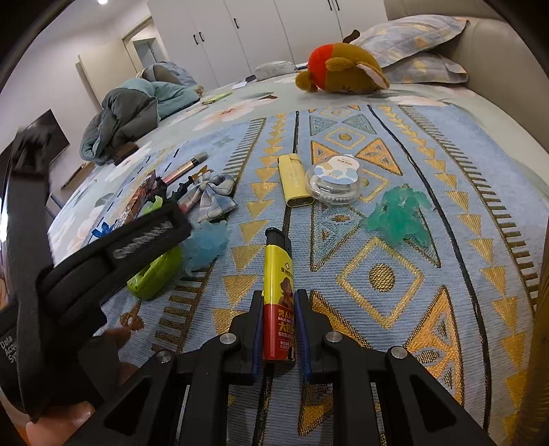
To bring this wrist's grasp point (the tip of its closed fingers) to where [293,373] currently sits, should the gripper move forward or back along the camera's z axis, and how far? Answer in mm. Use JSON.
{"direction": "back", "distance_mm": 31}

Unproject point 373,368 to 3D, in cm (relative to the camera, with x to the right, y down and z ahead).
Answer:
(3.5, 4.5, 6.1)

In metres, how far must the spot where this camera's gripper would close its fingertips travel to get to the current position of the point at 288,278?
0.02

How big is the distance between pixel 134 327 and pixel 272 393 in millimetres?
124

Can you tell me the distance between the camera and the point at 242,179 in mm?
224

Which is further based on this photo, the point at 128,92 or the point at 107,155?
the point at 107,155

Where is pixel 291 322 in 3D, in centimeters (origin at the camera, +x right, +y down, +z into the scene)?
(0.8, 4.1, 10.4)

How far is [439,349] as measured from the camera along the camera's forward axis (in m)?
0.08

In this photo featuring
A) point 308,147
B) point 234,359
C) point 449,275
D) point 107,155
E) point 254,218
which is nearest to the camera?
point 234,359

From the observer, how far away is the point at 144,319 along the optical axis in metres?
0.14

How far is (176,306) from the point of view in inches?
5.54

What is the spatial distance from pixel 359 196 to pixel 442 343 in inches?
5.04

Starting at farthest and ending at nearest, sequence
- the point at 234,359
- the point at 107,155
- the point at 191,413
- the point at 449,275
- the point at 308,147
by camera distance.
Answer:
the point at 107,155 > the point at 308,147 > the point at 449,275 > the point at 234,359 > the point at 191,413

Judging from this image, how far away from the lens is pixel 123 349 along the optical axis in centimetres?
12.5

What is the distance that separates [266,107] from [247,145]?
0.660 ft

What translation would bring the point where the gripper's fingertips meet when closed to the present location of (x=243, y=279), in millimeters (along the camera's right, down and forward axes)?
(-23, -12, 13)

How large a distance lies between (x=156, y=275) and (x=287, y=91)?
57.1cm

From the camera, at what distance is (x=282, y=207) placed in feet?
0.59

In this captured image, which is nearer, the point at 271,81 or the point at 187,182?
the point at 187,182

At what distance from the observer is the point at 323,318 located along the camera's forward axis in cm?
9.1

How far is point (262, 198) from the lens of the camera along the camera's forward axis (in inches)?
7.68

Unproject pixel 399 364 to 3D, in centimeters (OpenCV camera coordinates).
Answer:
(4.3, 4.2, 5.6)

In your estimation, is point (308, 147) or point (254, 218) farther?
point (308, 147)

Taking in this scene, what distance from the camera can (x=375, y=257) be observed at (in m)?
0.13

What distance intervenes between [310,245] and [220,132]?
332mm

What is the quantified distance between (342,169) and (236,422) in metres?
0.20

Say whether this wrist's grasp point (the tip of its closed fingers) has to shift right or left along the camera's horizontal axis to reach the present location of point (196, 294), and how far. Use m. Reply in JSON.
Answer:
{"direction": "left", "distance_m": 0.060}
